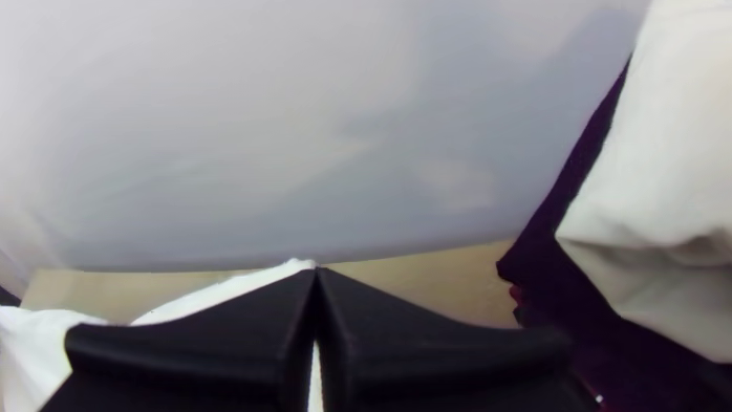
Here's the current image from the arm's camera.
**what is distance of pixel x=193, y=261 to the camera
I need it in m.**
0.467 m

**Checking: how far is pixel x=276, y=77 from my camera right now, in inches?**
10.1 in

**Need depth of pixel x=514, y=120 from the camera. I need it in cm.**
27.0 cm

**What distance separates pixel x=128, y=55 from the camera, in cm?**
23.6 cm

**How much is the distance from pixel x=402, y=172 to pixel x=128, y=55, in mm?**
264 mm

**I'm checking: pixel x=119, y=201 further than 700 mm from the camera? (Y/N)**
N

